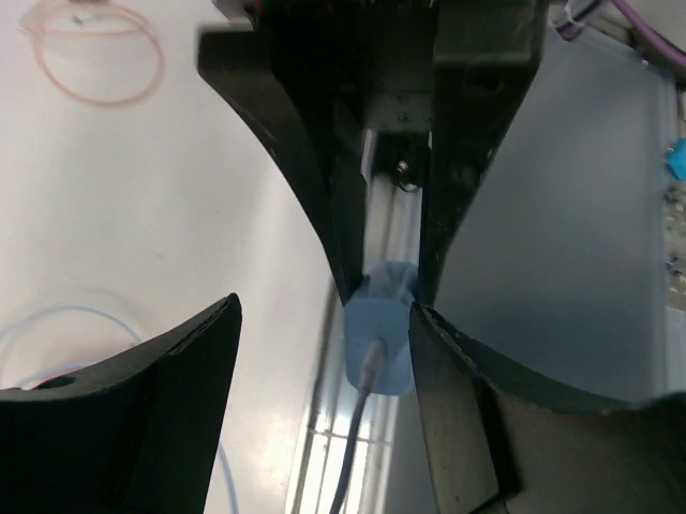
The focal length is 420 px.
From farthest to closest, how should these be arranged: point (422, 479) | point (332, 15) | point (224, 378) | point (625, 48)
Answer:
point (625, 48)
point (422, 479)
point (224, 378)
point (332, 15)

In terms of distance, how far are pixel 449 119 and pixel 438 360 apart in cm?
5.8

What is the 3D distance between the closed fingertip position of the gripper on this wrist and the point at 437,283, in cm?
4.4

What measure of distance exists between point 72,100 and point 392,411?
47.5cm

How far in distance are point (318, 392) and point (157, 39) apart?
1.426 ft

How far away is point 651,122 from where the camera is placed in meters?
0.703

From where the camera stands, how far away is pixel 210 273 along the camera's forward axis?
43.6 centimetres

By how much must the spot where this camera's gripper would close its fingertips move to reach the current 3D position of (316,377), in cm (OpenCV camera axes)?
(-2.0, 10.8, 29.9)

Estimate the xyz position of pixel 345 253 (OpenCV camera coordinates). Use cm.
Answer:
(0.2, -0.2, 15.9)

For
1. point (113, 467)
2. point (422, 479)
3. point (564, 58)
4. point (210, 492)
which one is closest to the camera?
point (113, 467)

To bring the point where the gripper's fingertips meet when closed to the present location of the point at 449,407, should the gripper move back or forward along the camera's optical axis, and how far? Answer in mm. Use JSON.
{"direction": "back", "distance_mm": 57}

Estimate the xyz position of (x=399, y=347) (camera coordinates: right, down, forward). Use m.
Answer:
(0.022, 0.033, 0.158)

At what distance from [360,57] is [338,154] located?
34mm

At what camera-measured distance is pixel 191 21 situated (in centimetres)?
48.9

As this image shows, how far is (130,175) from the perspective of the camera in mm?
432

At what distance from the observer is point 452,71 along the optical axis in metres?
0.084

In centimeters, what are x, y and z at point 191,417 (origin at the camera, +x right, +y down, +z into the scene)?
(-3.7, 3.8, 10.2)

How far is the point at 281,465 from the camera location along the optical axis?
1.375ft

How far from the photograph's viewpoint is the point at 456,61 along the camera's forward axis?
8.2cm

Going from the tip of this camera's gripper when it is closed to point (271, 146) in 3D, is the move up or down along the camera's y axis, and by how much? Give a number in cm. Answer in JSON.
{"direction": "up", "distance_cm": 5.1}

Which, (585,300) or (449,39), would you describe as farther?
(585,300)

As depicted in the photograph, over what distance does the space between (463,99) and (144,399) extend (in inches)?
3.55

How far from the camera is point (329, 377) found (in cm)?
45.2

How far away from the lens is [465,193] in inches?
4.88

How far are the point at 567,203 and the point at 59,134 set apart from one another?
2.112 feet

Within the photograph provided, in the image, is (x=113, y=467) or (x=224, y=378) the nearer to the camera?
(x=113, y=467)

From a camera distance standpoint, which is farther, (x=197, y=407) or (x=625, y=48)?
(x=625, y=48)
